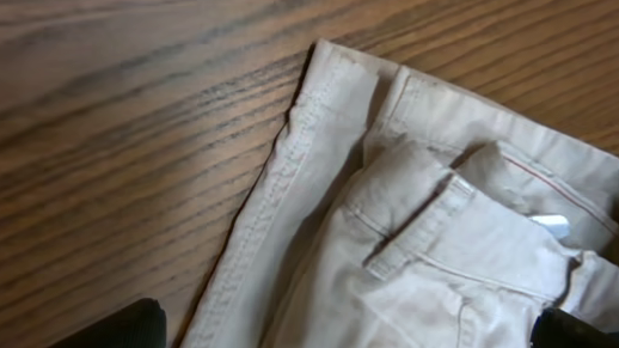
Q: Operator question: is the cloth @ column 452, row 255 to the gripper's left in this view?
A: no
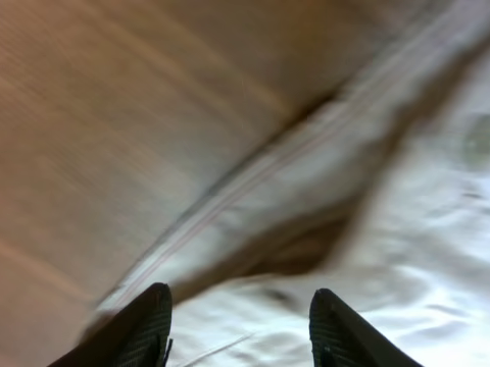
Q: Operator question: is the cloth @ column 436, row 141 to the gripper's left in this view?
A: no
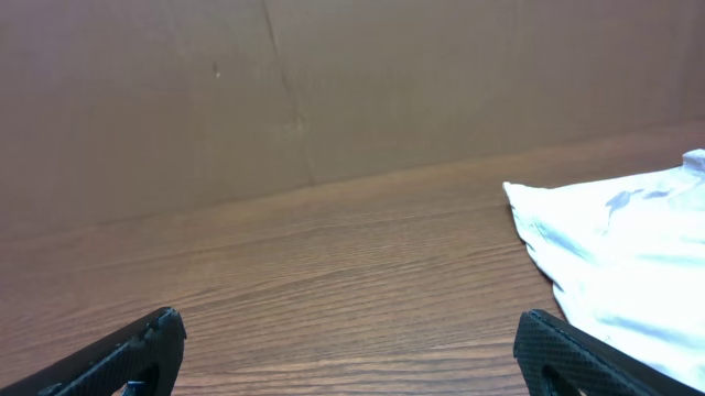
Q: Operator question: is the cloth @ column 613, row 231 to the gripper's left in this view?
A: no
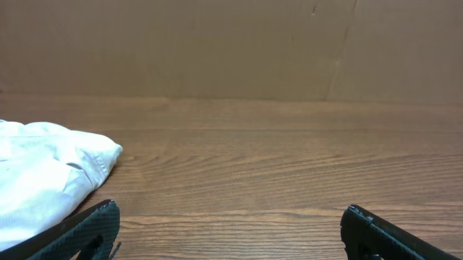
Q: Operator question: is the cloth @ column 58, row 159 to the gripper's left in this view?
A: yes
